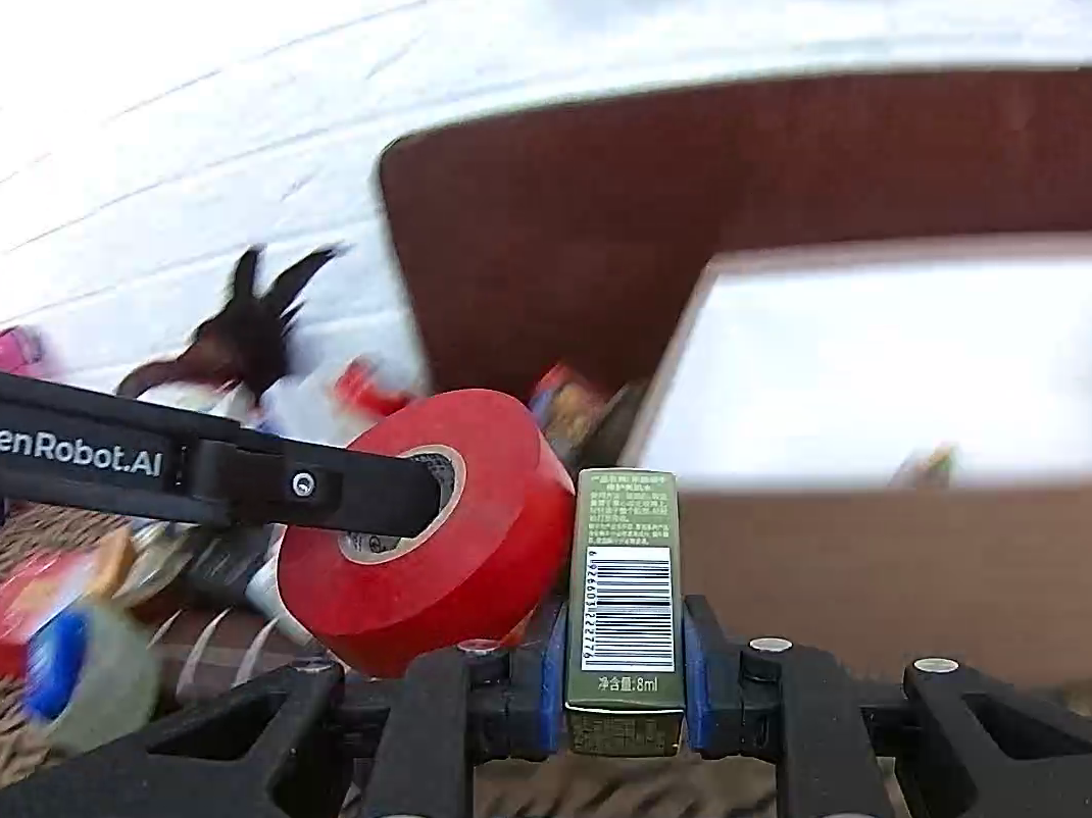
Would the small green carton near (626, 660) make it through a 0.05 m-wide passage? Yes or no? Yes
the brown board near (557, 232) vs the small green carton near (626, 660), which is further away The brown board
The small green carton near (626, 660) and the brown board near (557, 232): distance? Approx. 0.442 m
